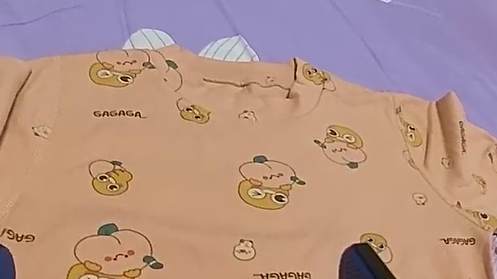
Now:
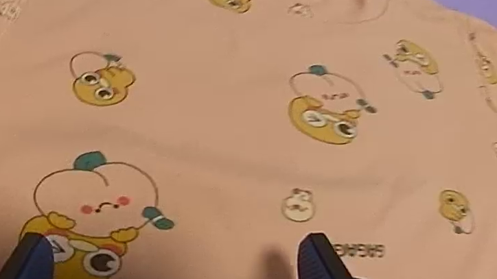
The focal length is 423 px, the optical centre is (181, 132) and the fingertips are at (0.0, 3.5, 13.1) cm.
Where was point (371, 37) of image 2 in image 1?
[304, 127]
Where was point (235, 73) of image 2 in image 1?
[199, 167]
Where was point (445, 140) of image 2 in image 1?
[366, 197]
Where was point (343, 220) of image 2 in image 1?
[278, 257]
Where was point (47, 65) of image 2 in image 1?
[73, 169]
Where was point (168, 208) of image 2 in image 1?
[159, 256]
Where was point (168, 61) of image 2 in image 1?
[154, 163]
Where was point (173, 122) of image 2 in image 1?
[159, 203]
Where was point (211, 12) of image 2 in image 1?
[182, 125]
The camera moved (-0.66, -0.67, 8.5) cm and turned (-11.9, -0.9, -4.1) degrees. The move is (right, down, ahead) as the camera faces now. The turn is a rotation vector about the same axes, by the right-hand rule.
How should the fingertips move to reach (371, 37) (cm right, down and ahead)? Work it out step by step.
Same point in image 1: (304, 127)
Lens distortion: too large to triangulate
Depth: about 21.4 cm
Right of the camera: about 10.6 cm
Down from the camera: about -5.3 cm
Offset = (right, down, depth) - fingertips = (10.6, -5.3, 21.4) - (0.0, 3.5, 13.1) = (10.6, -8.8, 8.3) cm
Is that point where the fingertips would close? no
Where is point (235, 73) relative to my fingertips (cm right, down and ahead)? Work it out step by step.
Same point in image 1: (199, 167)
Lens distortion: small
Corrected for the turn = (199, 167) rotated by (11.9, 0.9, 4.1) degrees = (206, 80)
Parallax in x = 206 - 235 = -29 px
Pixels from centre = 206 - 181 = 25 px
Depth = (focal length * move right - pixels from centre * move ahead) / parallax = (423 * (-0.66) - 25 * 8.5) / (-29) = (-279.18 - 212.5) / (-29) = -491.68 / (-29) = 17.0 cm
Right of the camera = (x - centre x) * depth / focal length = (235 - 181) * 17.0 / 423 = 2.2 cm
Down from the camera = (y - centre y) * depth / focal length = (73 - 132) * 17.0 / 423 = -2.4 cm
Offset = (right, down, depth) - fingertips = (2.2, -2.4, 17.0) - (0.0, 3.5, 13.1) = (2.2, -5.9, 3.9) cm
Is that point where the fingertips would close? no
